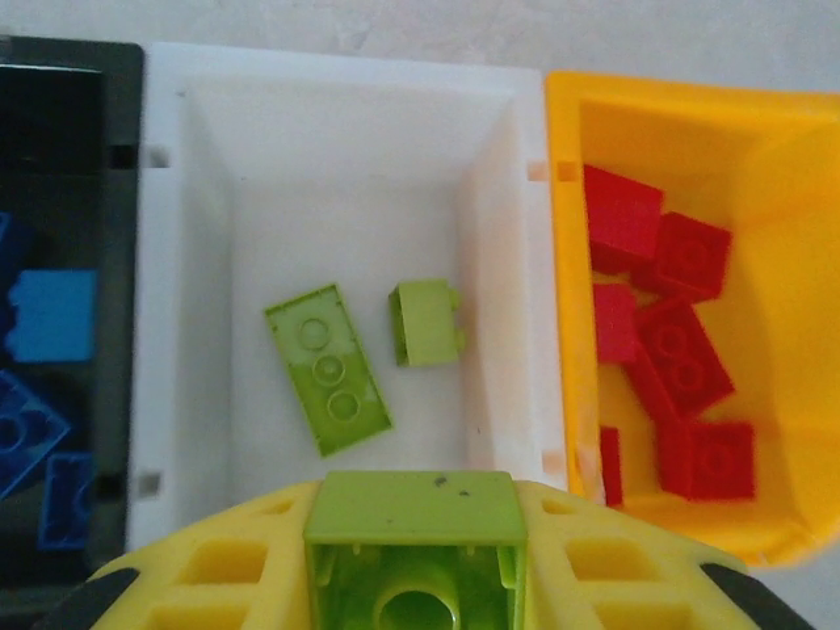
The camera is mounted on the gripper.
Q1. Looking from the bottom of the picture upward, is the lime green lego at x=313, y=331 seen later than the red lego at x=622, y=206? Return JSON.
A1. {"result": "no"}

Q2. If the red lego at x=622, y=206 tows the lime green lego at x=313, y=331 behind it, which way is the pair heading in the image, right or left? Return JSON.
A2. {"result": "right"}

